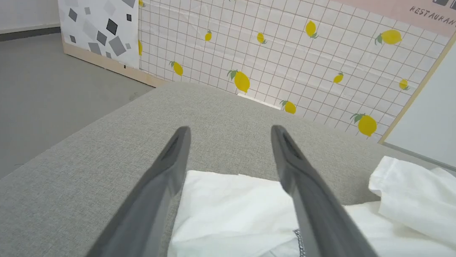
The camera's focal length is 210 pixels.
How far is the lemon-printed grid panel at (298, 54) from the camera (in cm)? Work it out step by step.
Actual size ≈ 121.8 cm
Endpoints: (140, 7), (414, 89)
Size in pixels = √((414 - 140)² + (89 - 7)²) = 286 px
Depth = focal length × actual size / size in pixels = 210 × 121.8 / 286 = 89.4 cm
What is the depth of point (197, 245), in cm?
17.7
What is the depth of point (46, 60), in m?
1.165
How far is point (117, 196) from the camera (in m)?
0.211
